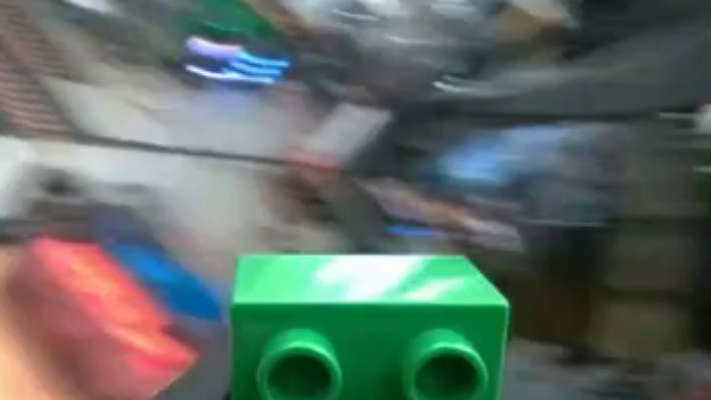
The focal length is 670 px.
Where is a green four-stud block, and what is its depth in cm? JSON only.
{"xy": [368, 396], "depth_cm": 8.0}
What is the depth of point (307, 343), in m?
0.076
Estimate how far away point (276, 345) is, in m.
0.077
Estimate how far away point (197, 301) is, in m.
0.722
